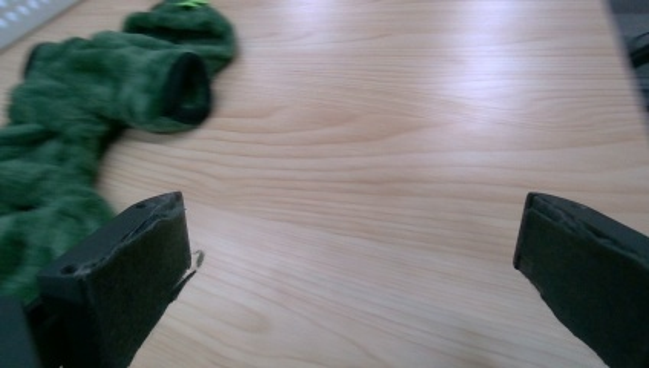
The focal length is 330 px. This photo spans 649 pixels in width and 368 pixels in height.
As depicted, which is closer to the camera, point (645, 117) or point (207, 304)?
point (207, 304)

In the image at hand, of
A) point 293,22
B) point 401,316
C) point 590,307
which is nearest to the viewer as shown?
point 590,307

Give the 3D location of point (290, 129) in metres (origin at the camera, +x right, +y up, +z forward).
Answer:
(-0.021, 0.034, 0.209)

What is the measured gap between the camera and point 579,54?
20.9 cm

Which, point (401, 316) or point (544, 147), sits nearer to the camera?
point (401, 316)

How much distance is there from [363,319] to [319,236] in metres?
0.043

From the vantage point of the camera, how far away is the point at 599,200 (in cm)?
14.6

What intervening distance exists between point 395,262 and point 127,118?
0.627ft

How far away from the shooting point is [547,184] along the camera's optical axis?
15.6 cm

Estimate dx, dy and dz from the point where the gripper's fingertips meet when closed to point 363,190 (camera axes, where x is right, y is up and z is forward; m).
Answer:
(0.011, 0.003, 0.058)

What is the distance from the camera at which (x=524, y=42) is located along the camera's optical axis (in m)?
0.227

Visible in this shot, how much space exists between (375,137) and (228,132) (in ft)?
0.312

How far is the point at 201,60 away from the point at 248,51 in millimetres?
62

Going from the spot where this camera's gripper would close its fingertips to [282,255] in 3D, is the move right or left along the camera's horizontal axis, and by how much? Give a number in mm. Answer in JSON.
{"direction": "left", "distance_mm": 28}

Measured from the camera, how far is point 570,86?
0.193 meters

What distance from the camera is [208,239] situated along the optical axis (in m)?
0.167

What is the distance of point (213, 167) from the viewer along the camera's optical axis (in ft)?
0.652

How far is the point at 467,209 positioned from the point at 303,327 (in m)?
0.090

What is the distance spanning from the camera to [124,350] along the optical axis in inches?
2.40

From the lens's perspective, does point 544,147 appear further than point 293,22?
No

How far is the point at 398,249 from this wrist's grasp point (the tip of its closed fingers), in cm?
4.8

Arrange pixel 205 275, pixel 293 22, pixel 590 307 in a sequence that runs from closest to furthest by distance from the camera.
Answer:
pixel 590 307 → pixel 205 275 → pixel 293 22

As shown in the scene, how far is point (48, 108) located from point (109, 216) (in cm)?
9.4

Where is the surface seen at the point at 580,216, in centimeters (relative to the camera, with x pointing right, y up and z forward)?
(5.4, -0.7, 6.9)

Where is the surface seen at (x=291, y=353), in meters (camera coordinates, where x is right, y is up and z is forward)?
(-0.012, -0.066, 0.128)

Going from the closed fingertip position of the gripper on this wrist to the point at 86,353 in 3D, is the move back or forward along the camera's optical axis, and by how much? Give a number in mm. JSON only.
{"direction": "back", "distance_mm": 57}

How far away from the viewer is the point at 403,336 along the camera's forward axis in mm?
125
